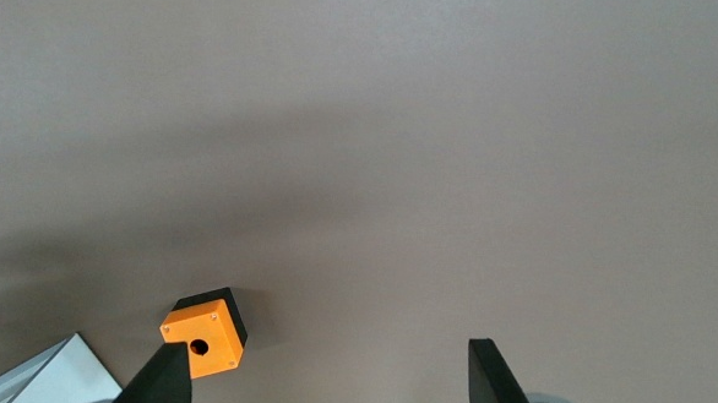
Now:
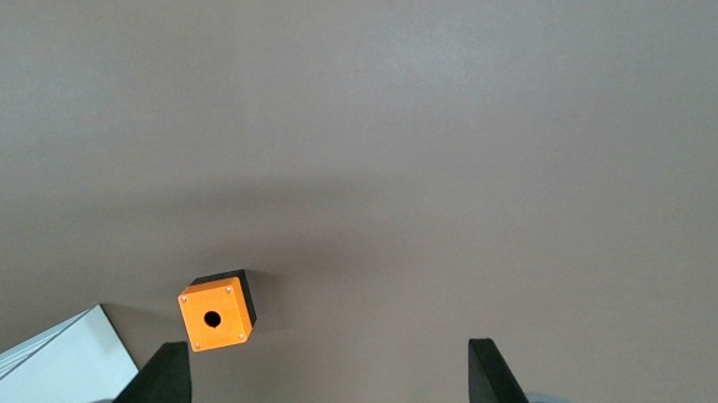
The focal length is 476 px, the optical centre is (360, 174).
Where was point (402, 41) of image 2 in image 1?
[386, 31]
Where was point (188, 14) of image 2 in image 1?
[138, 12]
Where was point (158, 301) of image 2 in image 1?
[140, 327]
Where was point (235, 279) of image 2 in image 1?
[221, 302]
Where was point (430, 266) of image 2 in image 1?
[427, 271]
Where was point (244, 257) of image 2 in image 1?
[228, 276]
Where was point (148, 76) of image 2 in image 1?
[101, 87]
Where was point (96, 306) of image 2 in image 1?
[74, 335]
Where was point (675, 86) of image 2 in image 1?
[688, 66]
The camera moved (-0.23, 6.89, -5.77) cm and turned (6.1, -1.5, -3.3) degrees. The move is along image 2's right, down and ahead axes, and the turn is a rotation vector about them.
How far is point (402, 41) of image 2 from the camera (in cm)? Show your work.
Same point in image 1: (386, 31)
Lens distortion: small
Corrected for the turn = (386, 31) rotated by (-6.1, 1.5, 3.3) degrees = (404, 87)
Parallax in y = 87 - 41 = 46 px
Pixels from centre = 87 - 174 = -87 px
Depth = (focal length * move down - pixels from centre * move ahead) / parallax = (476 * 6.89 - (-87) * (-5.77)) / 46 = (3279.64 - 501.99) / 46 = 2777.65 / 46 = 60.4 cm
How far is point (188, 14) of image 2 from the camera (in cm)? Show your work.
Same point in image 1: (138, 12)
Lens distortion: small
Corrected for the turn = (138, 12) rotated by (-6.1, 1.5, 3.3) degrees = (167, 57)
Parallax in y = 57 - 14 = 43 px
Pixels from centre = 57 - 174 = -117 px
Depth = (focal length * move down - pixels from centre * move ahead) / parallax = (476 * 6.89 - (-117) * (-5.77)) / 43 = (3279.64 - 675.09) / 43 = 2604.55 / 43 = 60.6 cm
